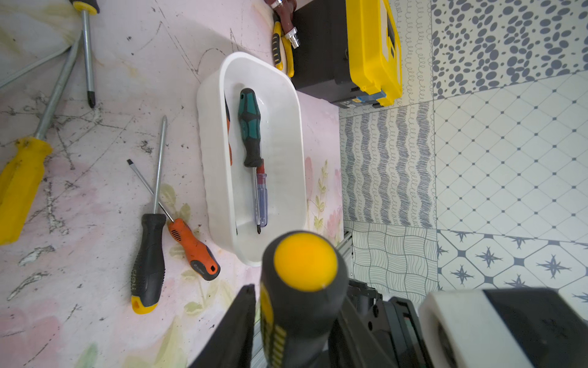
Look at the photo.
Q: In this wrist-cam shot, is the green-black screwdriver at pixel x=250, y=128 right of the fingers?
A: No
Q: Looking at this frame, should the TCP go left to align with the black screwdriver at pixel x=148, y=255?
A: Yes
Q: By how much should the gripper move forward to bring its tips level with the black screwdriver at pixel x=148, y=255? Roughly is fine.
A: 8 centimeters
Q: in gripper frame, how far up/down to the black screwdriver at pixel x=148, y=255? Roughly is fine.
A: 6 centimeters down
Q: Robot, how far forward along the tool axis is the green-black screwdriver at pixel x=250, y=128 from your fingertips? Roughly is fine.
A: 24 centimeters
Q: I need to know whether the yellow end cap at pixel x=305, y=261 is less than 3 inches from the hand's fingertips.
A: Yes
